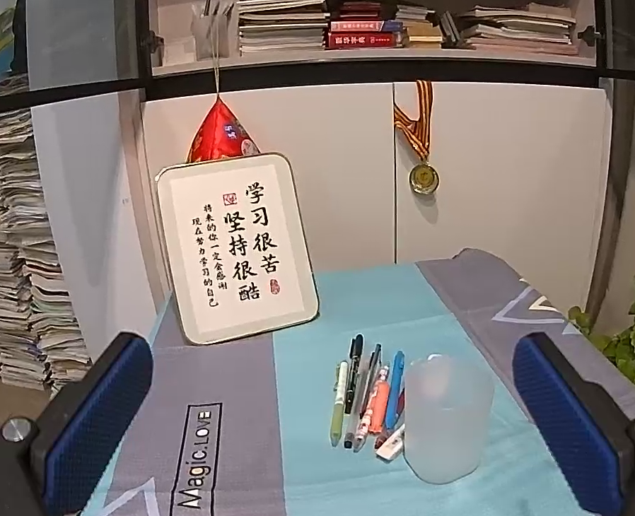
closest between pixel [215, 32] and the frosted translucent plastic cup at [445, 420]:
The frosted translucent plastic cup at [445, 420].
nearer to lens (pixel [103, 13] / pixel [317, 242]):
Pixel [103, 13].
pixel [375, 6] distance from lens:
883 mm.
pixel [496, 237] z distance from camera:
928 mm.
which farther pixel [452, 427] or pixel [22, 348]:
Pixel [22, 348].
